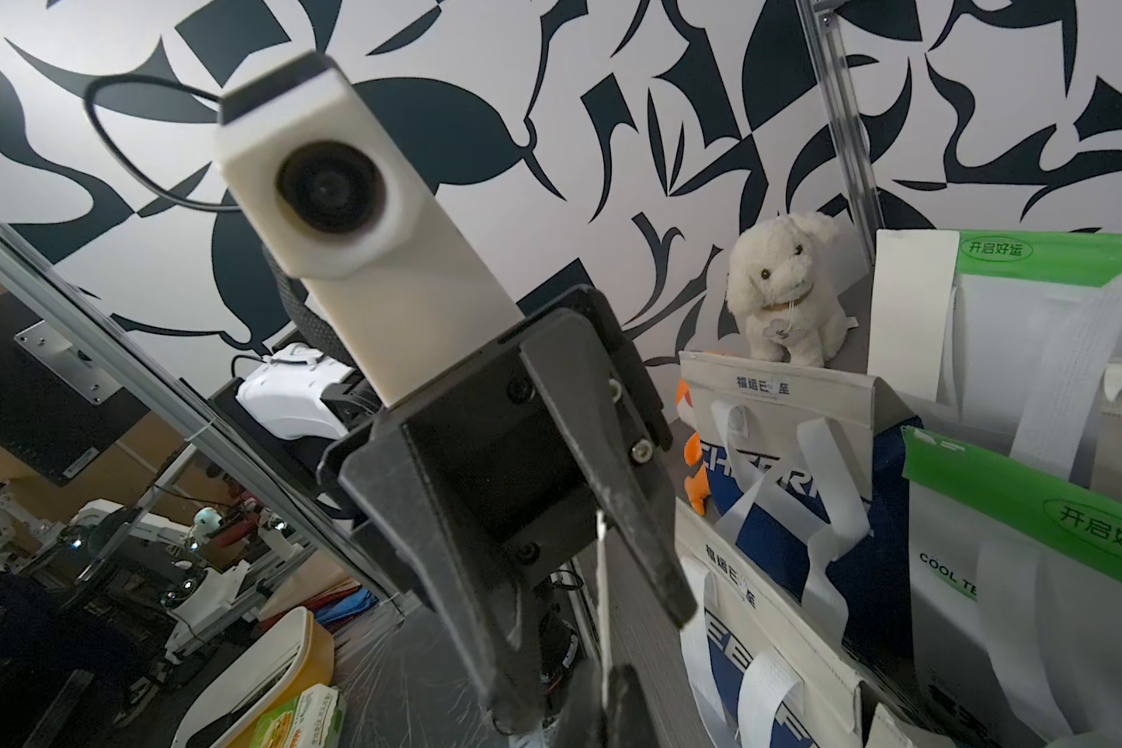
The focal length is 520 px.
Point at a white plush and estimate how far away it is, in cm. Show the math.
Position in the image: (783, 300)
Opposite edges: (726, 298), (832, 287)
Span in the image = √((832 - 726)² + (298 - 287)²) = 107 px
Real span ≈ 16.0 cm
Depth = focal length · real span / span in the image = 520 · 16.0 / 107 = 77.8 cm
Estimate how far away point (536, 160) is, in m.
0.73
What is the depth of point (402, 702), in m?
0.72
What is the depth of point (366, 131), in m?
0.12
